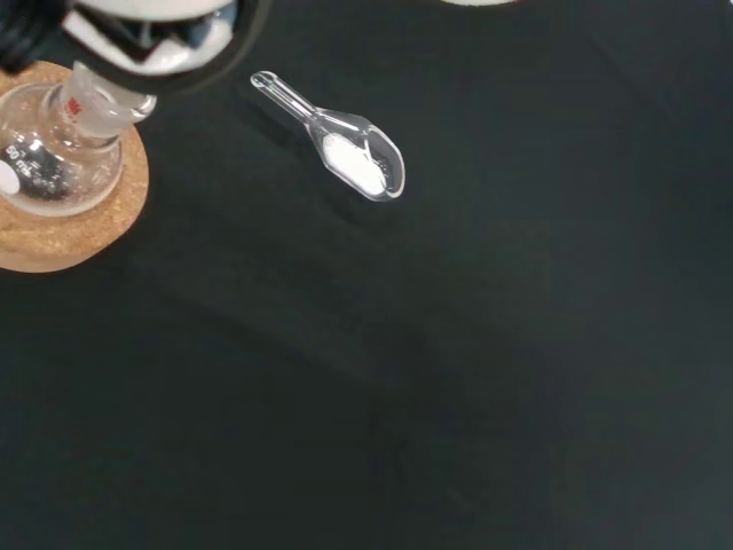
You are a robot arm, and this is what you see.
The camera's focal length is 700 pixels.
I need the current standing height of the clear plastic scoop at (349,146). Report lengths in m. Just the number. 0.023
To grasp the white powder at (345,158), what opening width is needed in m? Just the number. 0.019
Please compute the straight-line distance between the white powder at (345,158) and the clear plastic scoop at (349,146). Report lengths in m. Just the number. 0.008
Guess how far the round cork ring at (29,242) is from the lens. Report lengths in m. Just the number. 0.252
